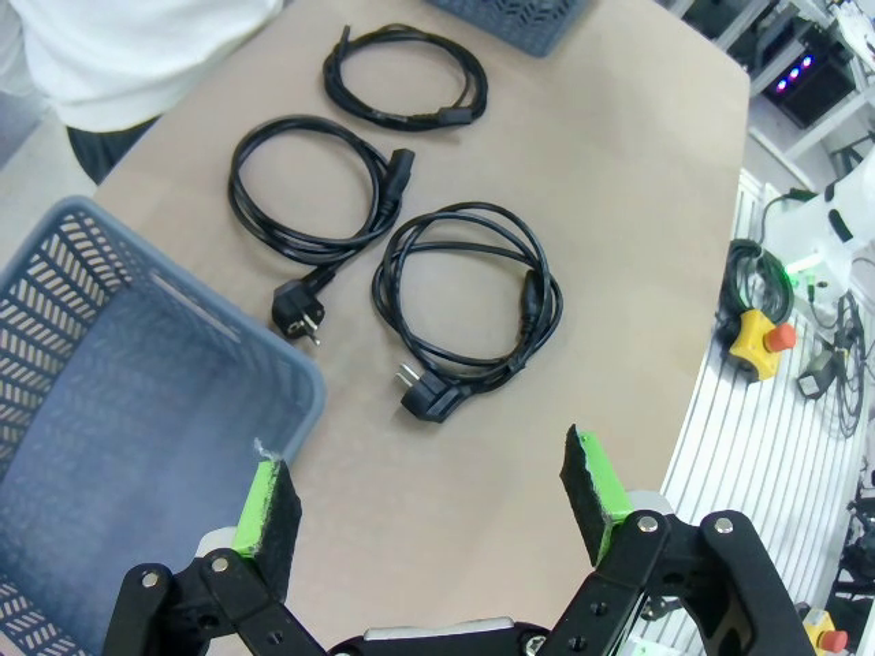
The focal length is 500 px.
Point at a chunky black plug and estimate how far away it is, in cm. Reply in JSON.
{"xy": [429, 399], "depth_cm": 36.4}
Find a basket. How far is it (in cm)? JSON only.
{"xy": [141, 386], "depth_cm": 34.0}
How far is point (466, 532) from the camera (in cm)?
37.0
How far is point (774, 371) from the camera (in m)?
0.60
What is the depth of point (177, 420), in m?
0.34
